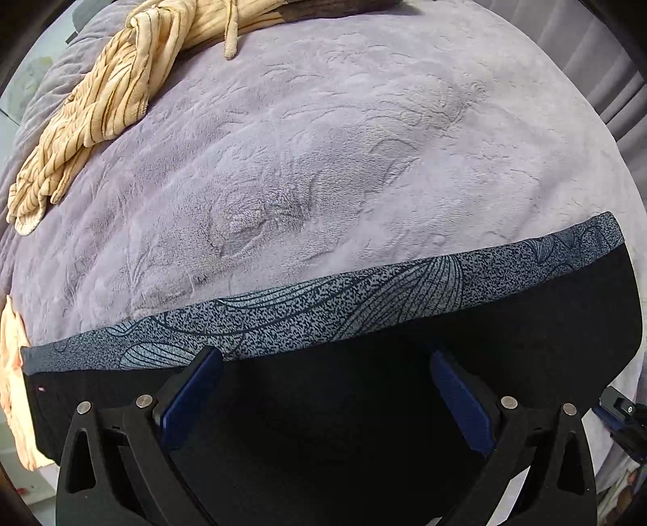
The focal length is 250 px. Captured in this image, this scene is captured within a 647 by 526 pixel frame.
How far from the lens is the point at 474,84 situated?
0.162 metres
